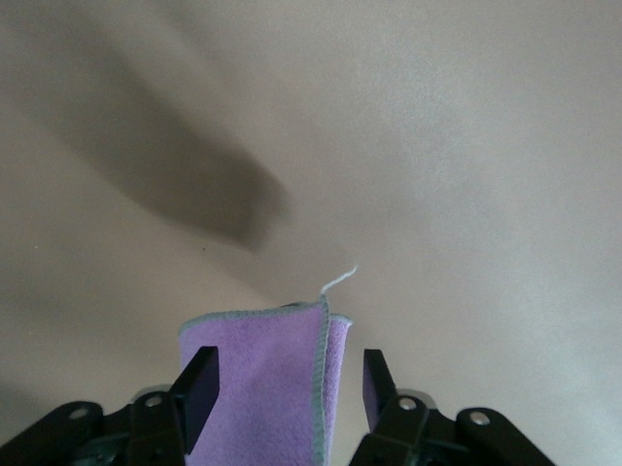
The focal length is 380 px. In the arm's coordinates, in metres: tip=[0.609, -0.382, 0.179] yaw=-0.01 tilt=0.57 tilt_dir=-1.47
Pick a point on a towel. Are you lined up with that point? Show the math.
Towel: at (282, 353)
Going straight down, the gripper lands at: (288, 334)
Offset right in the picture ≈ -0.004 m
Offset up in the picture ≈ -0.006 m
Picture right, in the arm's axes = (cos(yaw), sin(yaw)) = (cos(-0.01), sin(-0.01)) = (1.000, -0.010)
Picture up, in the arm's axes = (-sin(yaw), cos(yaw)) = (0.010, 1.000)
Move = offset right · picture right + offset up · picture up = -0.004 · (1.000, -0.010) + (-0.006) · (0.010, 1.000) = (-0.004, -0.006) m
New position = tip + move = (0.609, -0.382) + (-0.004, -0.006) = (0.605, -0.388) m
Length of the move = √((-0.004)² + (-0.006)²) = 0.007 m
Lined up (within 0.02 m)? 0.007 < 0.02, so yes
